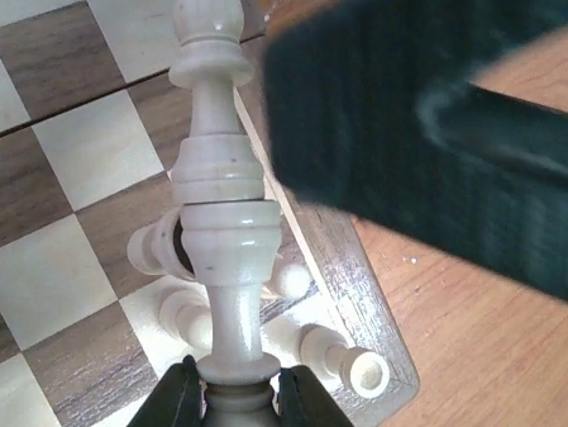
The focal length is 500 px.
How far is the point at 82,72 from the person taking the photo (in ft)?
0.475

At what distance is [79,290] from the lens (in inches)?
5.57

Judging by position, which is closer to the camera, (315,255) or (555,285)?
(555,285)

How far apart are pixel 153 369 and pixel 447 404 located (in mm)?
140

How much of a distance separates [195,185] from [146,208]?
0.247 ft

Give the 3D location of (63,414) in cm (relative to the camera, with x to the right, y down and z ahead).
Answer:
(-6.4, 5.9, 13.8)

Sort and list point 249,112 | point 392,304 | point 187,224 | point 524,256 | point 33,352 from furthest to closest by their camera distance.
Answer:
1. point 392,304
2. point 249,112
3. point 33,352
4. point 187,224
5. point 524,256

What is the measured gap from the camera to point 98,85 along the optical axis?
146mm

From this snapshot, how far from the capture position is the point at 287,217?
0.171m

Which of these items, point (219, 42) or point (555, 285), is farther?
point (219, 42)

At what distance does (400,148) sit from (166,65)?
126 millimetres

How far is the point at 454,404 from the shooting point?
22.7cm

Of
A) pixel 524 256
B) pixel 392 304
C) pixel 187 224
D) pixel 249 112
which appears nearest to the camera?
pixel 524 256

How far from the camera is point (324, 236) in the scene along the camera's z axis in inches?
6.93

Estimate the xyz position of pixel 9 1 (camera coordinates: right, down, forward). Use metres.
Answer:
(-0.080, -0.062, 0.137)

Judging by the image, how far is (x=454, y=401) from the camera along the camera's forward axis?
0.227 meters

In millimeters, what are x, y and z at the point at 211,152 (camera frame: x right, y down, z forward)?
(-12, -10, 81)

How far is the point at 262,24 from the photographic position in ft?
0.560

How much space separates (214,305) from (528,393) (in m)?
0.215

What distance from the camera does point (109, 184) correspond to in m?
0.146

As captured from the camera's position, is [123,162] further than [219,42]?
Yes

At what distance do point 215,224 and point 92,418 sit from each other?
0.316 feet

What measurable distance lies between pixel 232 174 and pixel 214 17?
0.027m
